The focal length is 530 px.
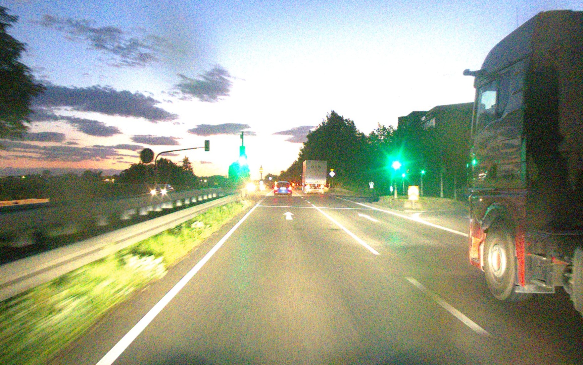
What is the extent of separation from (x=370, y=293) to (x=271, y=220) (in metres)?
12.6

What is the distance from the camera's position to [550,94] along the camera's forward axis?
6.07 m

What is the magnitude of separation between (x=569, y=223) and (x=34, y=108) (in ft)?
92.1

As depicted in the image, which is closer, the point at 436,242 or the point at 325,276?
the point at 325,276

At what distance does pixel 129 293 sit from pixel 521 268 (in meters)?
4.92

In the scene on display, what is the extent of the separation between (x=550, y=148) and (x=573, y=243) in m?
1.10

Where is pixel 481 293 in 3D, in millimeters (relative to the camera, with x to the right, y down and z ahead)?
(2696, 1497, 7593)

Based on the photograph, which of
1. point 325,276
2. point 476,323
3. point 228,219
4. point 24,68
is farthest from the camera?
point 24,68

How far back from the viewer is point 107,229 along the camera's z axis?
8758 mm

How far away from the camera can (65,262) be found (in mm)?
6217

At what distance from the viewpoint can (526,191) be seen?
671 centimetres

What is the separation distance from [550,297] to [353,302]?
7.51ft

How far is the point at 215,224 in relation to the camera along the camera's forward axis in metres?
15.8

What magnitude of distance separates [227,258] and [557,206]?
616 cm

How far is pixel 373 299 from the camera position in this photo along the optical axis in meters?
7.00

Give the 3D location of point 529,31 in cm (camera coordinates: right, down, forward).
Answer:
(305, -184, 684)

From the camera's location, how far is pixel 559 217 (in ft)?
19.7

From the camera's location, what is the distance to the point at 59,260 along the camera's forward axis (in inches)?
238

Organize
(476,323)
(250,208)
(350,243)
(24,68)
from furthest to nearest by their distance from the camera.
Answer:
(24,68) → (250,208) → (350,243) → (476,323)

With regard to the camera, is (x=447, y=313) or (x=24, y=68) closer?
(x=447, y=313)

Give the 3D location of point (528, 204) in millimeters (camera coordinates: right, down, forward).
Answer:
(2915, 258, 6577)

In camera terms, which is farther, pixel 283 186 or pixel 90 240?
pixel 283 186

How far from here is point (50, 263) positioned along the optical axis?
225 inches
